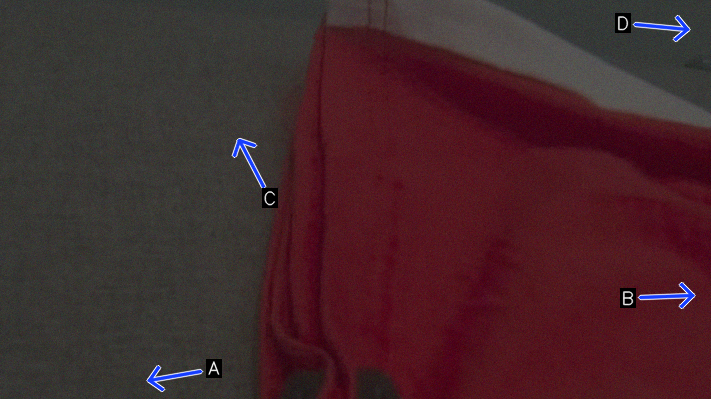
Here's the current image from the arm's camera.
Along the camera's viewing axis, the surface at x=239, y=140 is 16.6cm out.
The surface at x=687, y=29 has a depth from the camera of 63.0cm.
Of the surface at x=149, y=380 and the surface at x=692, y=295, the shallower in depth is the surface at x=149, y=380.
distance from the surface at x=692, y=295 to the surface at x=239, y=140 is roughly 10.8cm
